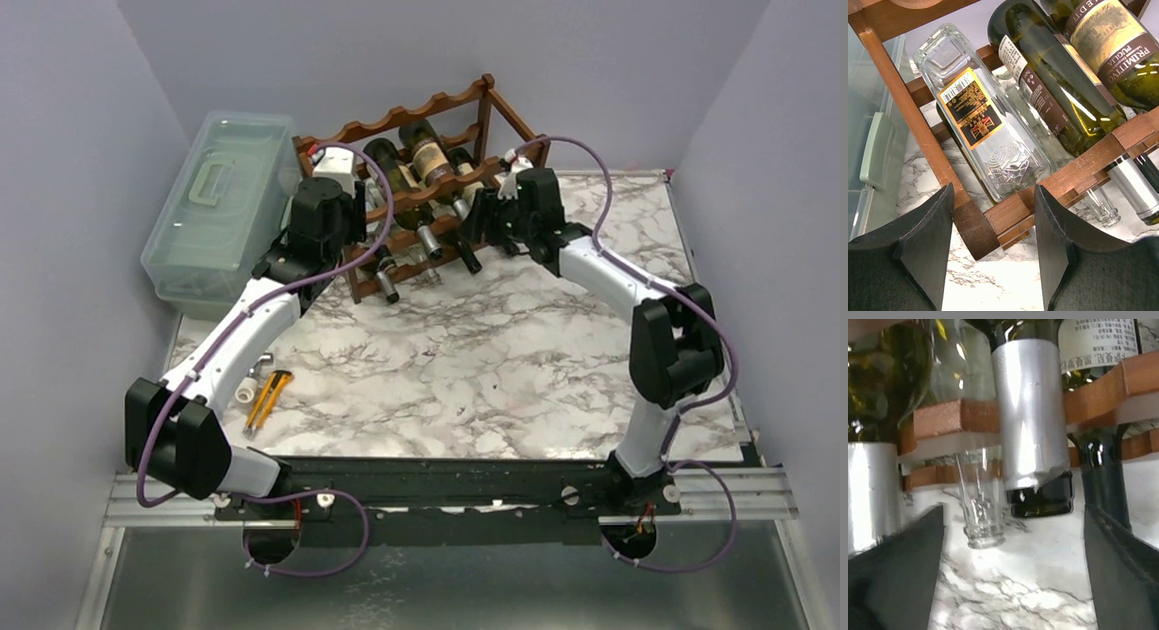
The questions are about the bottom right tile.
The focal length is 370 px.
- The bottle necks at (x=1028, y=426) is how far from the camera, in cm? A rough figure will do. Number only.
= 14
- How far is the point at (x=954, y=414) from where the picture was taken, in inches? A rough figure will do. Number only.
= 6
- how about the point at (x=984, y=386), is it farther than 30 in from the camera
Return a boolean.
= False
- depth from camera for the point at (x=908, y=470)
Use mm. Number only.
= 328
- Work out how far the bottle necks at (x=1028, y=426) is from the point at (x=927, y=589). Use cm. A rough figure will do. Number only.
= 7
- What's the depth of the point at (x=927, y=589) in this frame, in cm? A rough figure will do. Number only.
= 12
